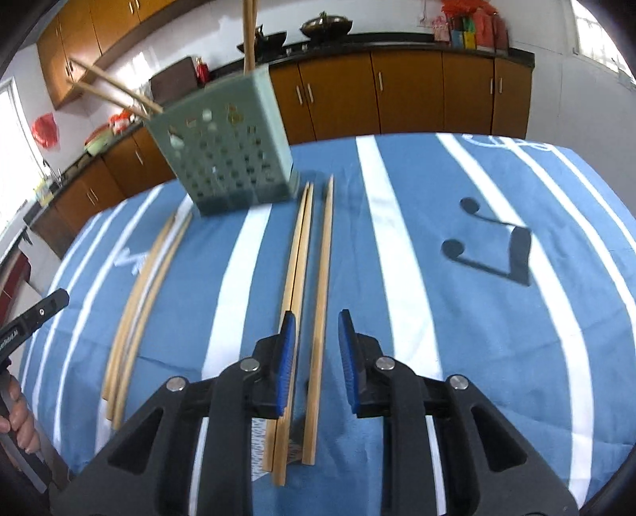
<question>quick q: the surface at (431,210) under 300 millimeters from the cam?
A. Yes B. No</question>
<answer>A.</answer>
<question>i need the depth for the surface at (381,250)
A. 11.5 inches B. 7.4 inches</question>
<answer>B.</answer>
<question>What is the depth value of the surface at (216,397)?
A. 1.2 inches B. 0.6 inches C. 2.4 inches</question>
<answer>C.</answer>
